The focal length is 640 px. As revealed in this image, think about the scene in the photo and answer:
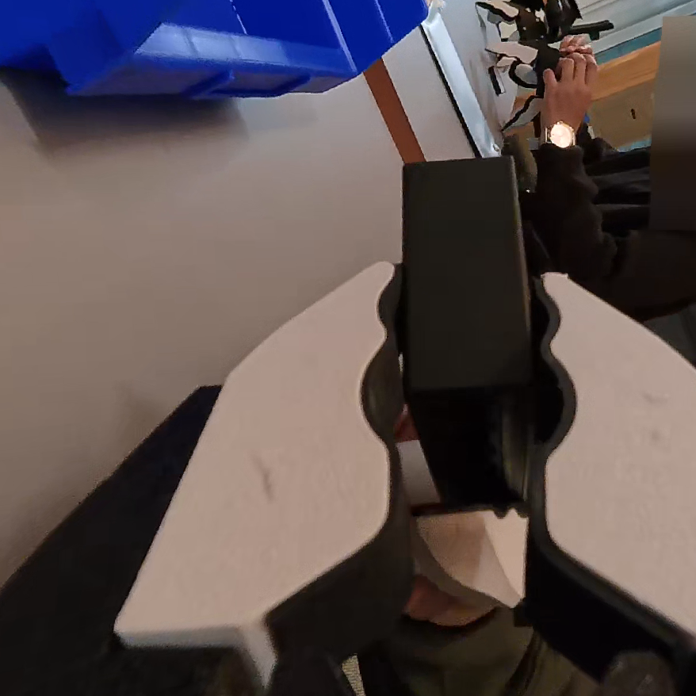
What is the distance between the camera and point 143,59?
20.6 cm

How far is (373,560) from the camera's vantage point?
71 mm

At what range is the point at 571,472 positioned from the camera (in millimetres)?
76

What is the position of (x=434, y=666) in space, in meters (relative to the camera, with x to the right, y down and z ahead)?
(0.041, 0.137, 0.278)

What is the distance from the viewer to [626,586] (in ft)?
0.206

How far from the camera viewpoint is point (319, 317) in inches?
4.38

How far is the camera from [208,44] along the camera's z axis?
23.9 cm

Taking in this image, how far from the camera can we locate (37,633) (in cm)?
7.0

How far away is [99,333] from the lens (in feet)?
0.760

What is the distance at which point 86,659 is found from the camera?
0.219 ft

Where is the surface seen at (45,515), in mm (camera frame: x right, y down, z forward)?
(-79, 46, 198)

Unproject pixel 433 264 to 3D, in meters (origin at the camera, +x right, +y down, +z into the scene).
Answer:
(0.018, -0.016, 0.121)
